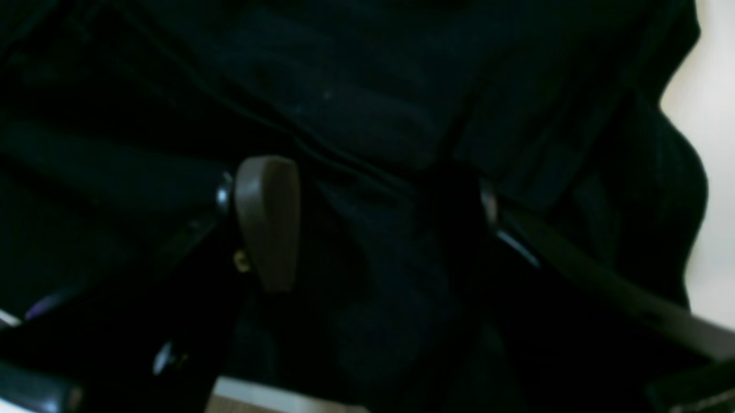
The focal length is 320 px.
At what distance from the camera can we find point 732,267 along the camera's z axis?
11.2cm

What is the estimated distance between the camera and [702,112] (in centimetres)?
11.2

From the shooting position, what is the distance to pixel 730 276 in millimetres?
113

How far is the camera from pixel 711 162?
11.2 centimetres

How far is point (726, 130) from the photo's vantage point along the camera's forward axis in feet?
0.363

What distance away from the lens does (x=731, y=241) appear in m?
0.112

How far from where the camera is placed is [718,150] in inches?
4.38

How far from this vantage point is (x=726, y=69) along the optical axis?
11.2 centimetres

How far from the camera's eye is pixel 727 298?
0.371 ft
